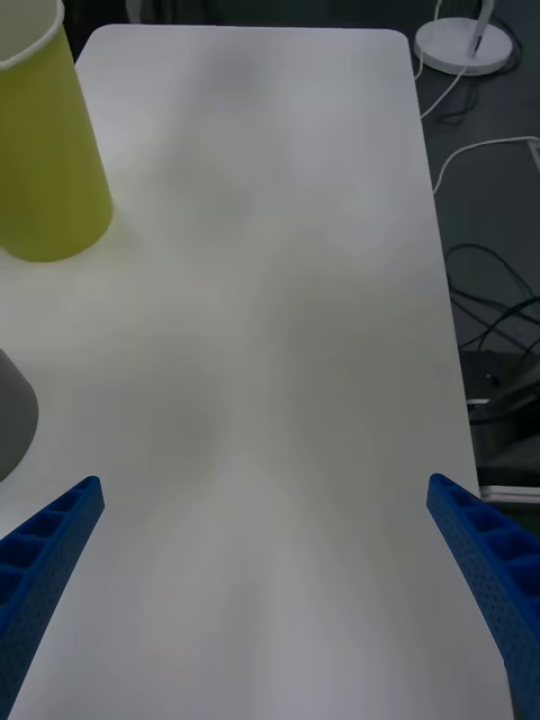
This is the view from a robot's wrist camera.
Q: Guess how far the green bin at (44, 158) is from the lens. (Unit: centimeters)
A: Approximately 44.7 cm.
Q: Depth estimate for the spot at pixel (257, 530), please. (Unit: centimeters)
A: The depth is 39.9 cm.
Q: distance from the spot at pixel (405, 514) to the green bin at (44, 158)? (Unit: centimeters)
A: Approximately 49.8 cm.
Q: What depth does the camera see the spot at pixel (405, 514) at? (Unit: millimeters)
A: It's roughly 402 mm from the lens.
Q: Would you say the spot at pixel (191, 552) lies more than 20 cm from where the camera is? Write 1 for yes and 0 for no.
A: 1
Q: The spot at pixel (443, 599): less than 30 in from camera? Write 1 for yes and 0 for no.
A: 1
